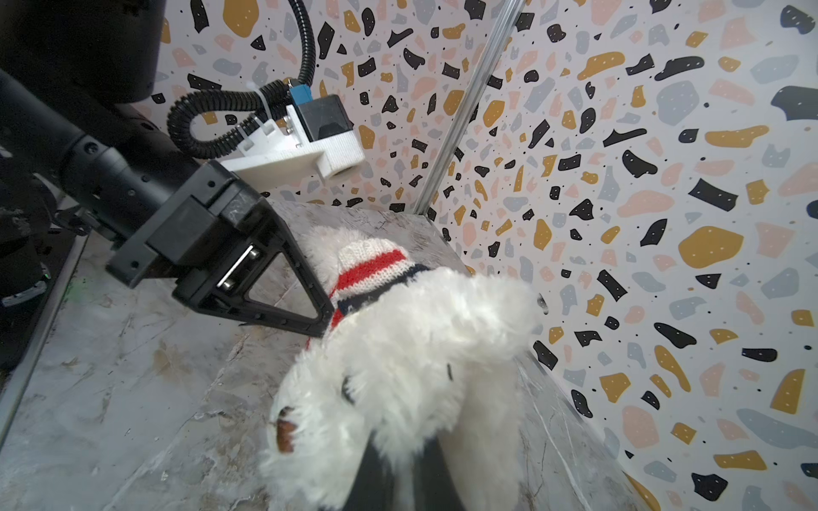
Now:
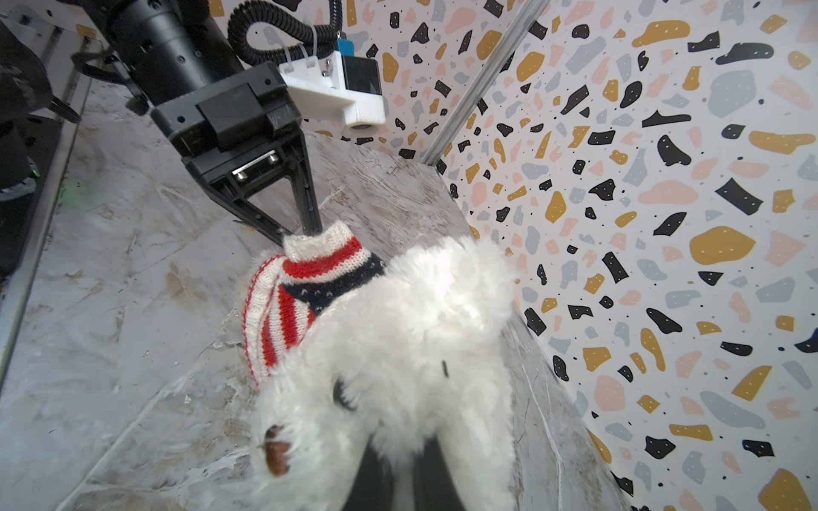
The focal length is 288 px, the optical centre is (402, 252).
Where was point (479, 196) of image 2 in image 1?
[470, 235]
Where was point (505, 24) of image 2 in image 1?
[465, 83]
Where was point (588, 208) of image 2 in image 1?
[572, 230]
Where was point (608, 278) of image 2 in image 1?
[607, 297]
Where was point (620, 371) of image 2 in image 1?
[644, 397]
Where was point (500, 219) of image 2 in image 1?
[492, 254]
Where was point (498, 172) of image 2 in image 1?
[483, 210]
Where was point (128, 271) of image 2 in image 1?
[120, 353]
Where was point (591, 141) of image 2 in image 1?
[561, 167]
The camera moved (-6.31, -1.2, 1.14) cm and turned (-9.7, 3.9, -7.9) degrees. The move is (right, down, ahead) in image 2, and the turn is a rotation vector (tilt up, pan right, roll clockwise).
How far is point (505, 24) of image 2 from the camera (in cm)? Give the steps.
In image 1: (465, 83)
Lens distortion: small, but non-square pixels can throw off triangulation
Depth ~ 68.4 cm
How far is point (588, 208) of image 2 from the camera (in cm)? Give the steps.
In image 1: (572, 230)
Lens distortion: small
With the camera's turn undone = (572, 230) rotated by (9.7, -3.9, 7.9) degrees = (554, 204)
Shift in x = 554 - 588 = -34 px
Pixels from centre = 554 - 402 = 152 px
Depth = (focal length * move right - pixels from centre * move ahead) / shift = (288 * (-6.31) - 152 * 1.14) / (-34) = (-1817.28 - 173.28) / (-34) = -1990.56 / (-34) = 58.5 cm
